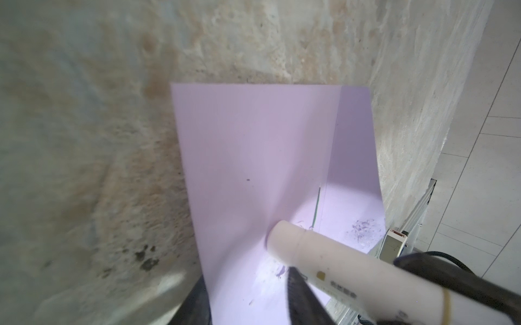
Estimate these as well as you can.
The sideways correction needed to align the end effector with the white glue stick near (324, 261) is 4 centimeters right.
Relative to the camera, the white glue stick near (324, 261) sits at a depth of 9 centimeters.
